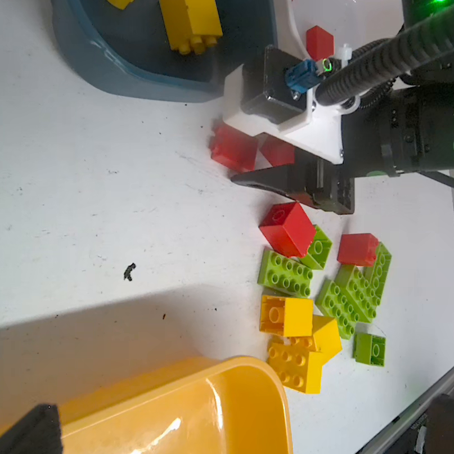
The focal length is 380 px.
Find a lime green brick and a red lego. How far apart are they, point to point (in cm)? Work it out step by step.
Lime green brick: at (282, 274), depth ≈ 36.5 cm
Red lego: at (286, 228), depth ≈ 34.4 cm
Gap in the image plane ≈ 4.3 cm
Depth gap = 36.5 − 34.4 = 2.1 cm
Distance = √(gap in the image plane² + depth gap²) = √(4.3² + 2.1²) = 4.8 cm
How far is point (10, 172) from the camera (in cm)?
23.0
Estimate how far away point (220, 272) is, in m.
0.327
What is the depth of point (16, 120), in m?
0.234
